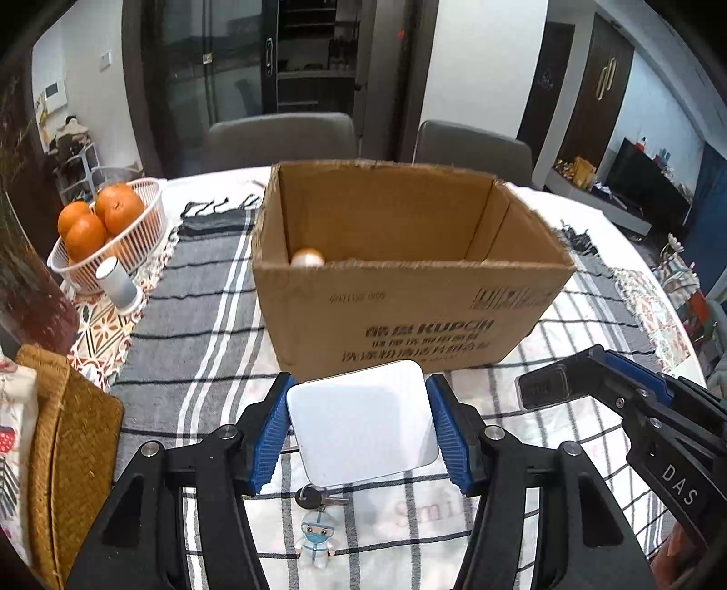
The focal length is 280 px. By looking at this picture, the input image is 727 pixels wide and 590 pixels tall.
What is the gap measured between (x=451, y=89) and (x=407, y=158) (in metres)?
0.471

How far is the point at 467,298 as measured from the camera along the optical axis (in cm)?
17.3

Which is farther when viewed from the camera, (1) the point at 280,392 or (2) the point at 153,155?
(2) the point at 153,155

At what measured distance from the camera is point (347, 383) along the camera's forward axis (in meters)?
0.099

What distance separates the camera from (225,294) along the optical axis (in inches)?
12.44

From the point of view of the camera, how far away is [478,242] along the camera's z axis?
1.011 feet

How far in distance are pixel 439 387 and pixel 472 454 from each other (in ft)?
0.118

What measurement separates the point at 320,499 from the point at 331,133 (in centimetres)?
65.0

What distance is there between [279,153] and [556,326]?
0.641m

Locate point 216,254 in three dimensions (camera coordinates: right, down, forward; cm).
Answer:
(-20.8, -7.8, 35.9)

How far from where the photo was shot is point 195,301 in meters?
0.305

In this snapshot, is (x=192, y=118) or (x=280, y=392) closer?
(x=280, y=392)

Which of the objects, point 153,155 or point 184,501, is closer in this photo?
point 184,501

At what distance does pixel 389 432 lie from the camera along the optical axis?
9.4 cm

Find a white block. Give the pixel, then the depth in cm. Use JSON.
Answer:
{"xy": [361, 420], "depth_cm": 9.5}

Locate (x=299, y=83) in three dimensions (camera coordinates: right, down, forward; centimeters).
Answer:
(-67.1, -246.9, 227.2)

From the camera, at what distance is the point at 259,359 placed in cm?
26.8

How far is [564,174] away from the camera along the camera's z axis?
73.98 inches
